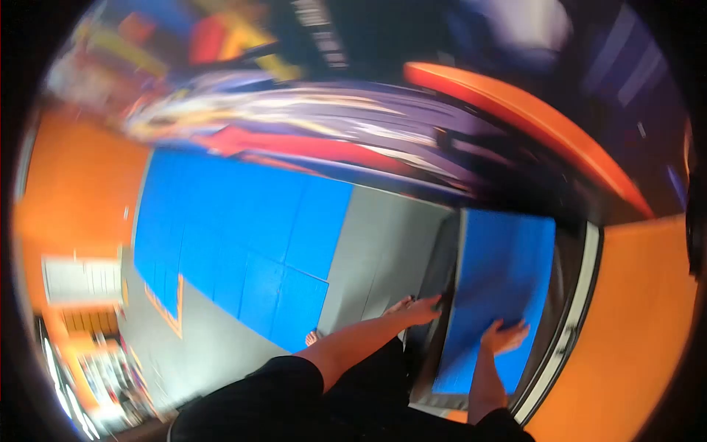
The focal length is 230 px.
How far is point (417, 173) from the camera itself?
0.834 meters

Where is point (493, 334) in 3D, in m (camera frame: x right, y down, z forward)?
(0.411, 0.337, 0.540)

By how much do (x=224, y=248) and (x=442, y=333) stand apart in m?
1.726

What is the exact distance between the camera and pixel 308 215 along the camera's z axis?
1.434 m

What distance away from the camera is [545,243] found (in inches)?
21.24

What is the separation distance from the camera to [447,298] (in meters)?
0.636

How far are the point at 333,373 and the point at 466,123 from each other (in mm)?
529

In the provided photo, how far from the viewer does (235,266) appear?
1594 millimetres

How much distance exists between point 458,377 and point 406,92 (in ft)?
2.670

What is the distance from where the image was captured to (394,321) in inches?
18.16

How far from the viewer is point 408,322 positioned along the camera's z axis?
49.0 cm

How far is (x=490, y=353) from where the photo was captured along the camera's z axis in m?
0.502

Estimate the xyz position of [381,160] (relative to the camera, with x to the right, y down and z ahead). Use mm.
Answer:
(100, -281, 972)

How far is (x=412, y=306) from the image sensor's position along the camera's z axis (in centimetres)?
52.0

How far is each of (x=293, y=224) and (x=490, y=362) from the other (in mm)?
1330

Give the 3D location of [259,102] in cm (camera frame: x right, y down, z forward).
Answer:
(-27.8, -34.0, 52.6)
